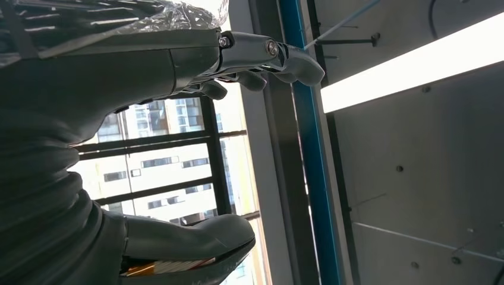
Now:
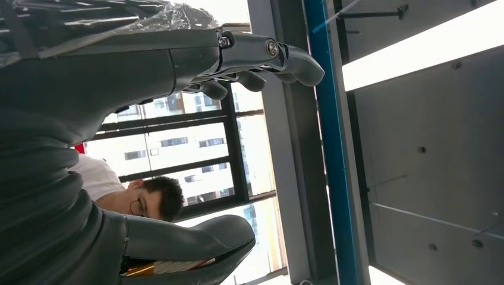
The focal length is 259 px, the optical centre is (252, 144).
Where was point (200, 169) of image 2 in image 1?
[183, 190]
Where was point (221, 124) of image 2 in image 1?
[204, 145]
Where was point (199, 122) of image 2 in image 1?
[183, 143]
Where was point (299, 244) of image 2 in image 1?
[284, 266]
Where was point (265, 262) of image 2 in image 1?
out of view
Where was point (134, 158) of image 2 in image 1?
[114, 180]
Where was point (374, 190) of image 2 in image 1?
[356, 209]
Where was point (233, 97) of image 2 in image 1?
[216, 118]
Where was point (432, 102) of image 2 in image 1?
[406, 123]
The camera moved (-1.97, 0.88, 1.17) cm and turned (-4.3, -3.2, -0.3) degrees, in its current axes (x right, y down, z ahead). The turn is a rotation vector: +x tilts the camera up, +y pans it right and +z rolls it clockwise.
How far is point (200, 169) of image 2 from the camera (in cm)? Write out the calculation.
In image 1: (183, 190)
Lens distortion: small
Without the rotation = (183, 190) rotated by (4.3, 3.2, 0.3) degrees = (199, 169)
Parallax in x = 199 - 200 = -1 px, too small to triangulate
Estimated depth ≈ 270.1 cm
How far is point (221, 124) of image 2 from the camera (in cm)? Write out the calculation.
In image 1: (204, 145)
Lens distortion: small
Without the rotation = (204, 145) rotated by (4.3, 3.2, 0.3) degrees = (219, 125)
Parallax in x = 219 - 221 = -2 px, too small to triangulate
Estimated depth ≈ 273.0 cm
